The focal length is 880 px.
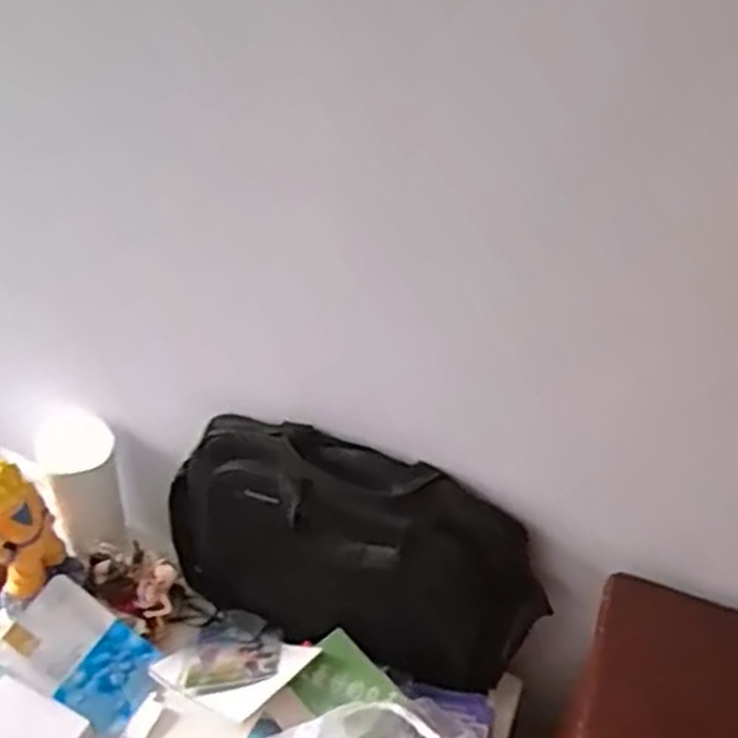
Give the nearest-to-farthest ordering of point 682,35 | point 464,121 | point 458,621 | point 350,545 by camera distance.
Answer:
point 682,35 → point 464,121 → point 350,545 → point 458,621

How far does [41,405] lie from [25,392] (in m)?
0.049

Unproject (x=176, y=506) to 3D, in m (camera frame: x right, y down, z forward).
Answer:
(-0.223, 0.160, 1.005)

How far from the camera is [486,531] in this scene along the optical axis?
3.006ft

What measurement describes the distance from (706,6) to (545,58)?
0.425 ft

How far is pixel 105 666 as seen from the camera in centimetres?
97.4

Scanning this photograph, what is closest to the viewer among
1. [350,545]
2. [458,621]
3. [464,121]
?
[464,121]

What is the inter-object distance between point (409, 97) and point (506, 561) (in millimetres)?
482

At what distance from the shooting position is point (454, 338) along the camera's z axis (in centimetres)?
106.4

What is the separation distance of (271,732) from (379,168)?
0.599 m

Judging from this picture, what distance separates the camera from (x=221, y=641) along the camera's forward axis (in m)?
1.007

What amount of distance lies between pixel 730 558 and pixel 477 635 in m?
0.292

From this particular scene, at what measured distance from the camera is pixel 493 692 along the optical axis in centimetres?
102.0

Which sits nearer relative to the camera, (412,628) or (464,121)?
(464,121)

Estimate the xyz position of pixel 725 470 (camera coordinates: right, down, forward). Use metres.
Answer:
(0.376, 0.108, 0.924)

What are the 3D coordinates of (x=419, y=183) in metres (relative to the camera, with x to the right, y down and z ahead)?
(0.051, -0.186, 0.901)

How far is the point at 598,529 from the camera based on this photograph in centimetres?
99.6

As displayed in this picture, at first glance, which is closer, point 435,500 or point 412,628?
point 435,500

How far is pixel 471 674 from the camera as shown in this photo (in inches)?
40.18

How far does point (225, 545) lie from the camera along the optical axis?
98.1cm

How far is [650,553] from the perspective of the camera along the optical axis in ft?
3.179

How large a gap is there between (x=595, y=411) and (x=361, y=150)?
37.6 cm
